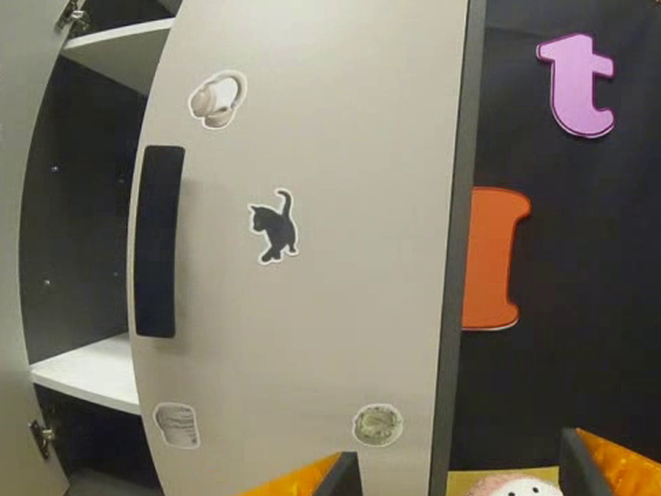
Length of the straight line joining the surface at (x=242, y=484) and the surface at (x=463, y=467) in mm? -> 682mm
Give the depth of the surface at (x=219, y=449) relative to the camera. (Unit: mm) -> 328mm
Of the surface at (x=216, y=150) and the surface at (x=91, y=136), which is a longer way from the camera? -> the surface at (x=91, y=136)
Report the depth value at the surface at (x=79, y=238). (Unit: mm) -> 554mm
Tell me the distance between the surface at (x=219, y=449) and the surface at (x=91, y=136). (Unit: mm) -> 510mm
I want to know how far the surface at (x=609, y=377) is from the camera. (Unit: mm) -> 770mm
How far is the surface at (x=609, y=377) from the surface at (x=79, y=238) in mm? -> 1044mm
What's the range from the camera to the surface at (x=463, y=467) in mm? -> 817mm
